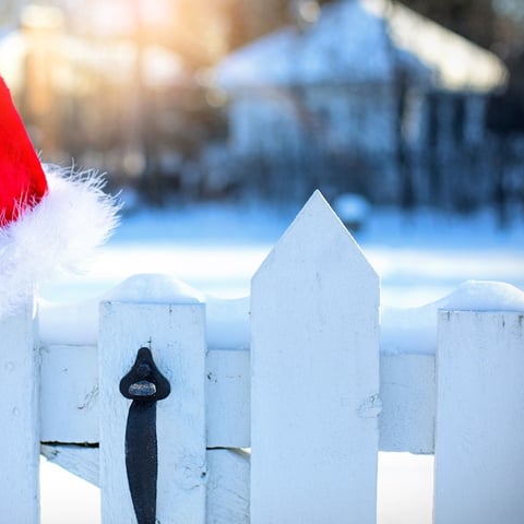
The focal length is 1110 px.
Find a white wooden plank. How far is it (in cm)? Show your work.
Position in the image: (407, 403)
Edge pixels: (406, 450), (408, 355)
Apparent size = sqrt((408 - 406)^2 + (450 - 355)^2) = 95 px
Real size: about 8.4 cm
Depth = focal length * real size / apparent size = 1110 * 8.4 / 95 = 98.1 cm
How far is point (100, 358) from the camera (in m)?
1.000
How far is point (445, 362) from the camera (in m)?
0.966
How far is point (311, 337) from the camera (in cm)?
97.4
